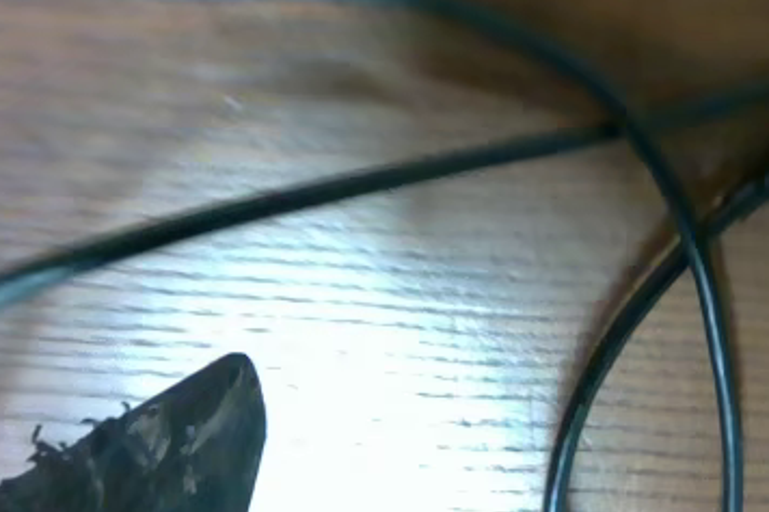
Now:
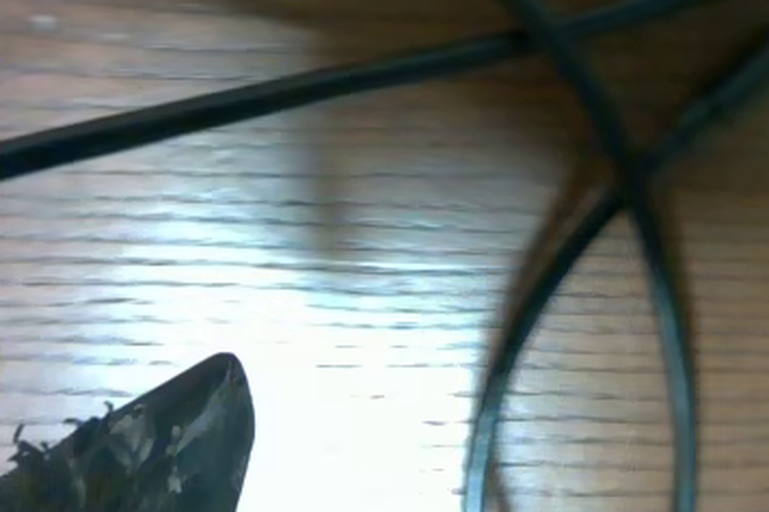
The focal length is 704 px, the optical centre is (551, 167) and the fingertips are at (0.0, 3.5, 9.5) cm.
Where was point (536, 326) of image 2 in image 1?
[606, 367]
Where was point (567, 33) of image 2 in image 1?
[644, 122]
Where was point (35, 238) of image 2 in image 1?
[205, 275]
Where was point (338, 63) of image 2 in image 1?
[456, 145]
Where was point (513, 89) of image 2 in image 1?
[598, 168]
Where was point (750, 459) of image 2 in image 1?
out of view
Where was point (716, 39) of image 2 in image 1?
[764, 133]
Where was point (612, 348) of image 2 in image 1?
[670, 390]
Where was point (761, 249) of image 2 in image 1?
out of view
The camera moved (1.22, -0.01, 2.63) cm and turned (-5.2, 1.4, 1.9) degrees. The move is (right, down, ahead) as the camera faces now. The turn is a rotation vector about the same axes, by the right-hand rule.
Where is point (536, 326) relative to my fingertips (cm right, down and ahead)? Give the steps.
Same point in image 1: (606, 367)
Lens distortion: small
Without the rotation = (606, 367) rotated by (5.2, -1.4, -1.9) degrees = (593, 298)
Parallax in x = 593 − 536 = 57 px
Pixels from centre = 593 − 551 = 42 px
Depth = (focal length × move right − pixels from centre × move ahead) ÷ parallax = (704 × 1.22 − 42 × 2.63) ÷ 57 = (858.88 − 110.46) ÷ 57 = 748.42 ÷ 57 = 13.1 cm
Right of the camera = (x − centre x) × depth ÷ focal length = (536 − 551) × 13.1 ÷ 704 = -0.3 cm
Down from the camera = (y − centre y) × depth ÷ focal length = (326 − 167) × 13.1 ÷ 704 = 3.0 cm
Offset = (right, down, depth) − fingertips = (-0.3, 3.0, 13.1) − (0.0, 3.5, 9.5) = (-0.3, -0.5, 3.6) cm
Between the fingers? no
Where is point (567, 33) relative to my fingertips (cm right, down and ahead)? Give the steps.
Same point in image 1: (644, 122)
Lens distortion: small
Without the rotation = (644, 122) rotated by (5.2, -1.4, -1.9) degrees = (625, 55)
Parallax in x = 625 − 567 = 58 px
Pixels from centre = 625 − 551 = 74 px
Depth = (focal length × move right − pixels from centre × move ahead) ÷ parallax = (704 × 1.22 − 74 × 2.63) ÷ 58 = (858.88 − 194.62) ÷ 58 = 664.26 ÷ 58 = 11.5 cm
Right of the camera = (x − centre x) × depth ÷ focal length = (567 − 551) × 11.5 ÷ 704 = 0.3 cm
Down from the camera = (y − centre y) × depth ÷ focal length = (33 − 167) × 11.5 ÷ 704 = -2.2 cm
Offset = (right, down, depth) − fingertips = (0.3, -2.2, 11.5) − (0.0, 3.5, 9.5) = (0.3, -5.7, 2.0) cm
Between the fingers? no
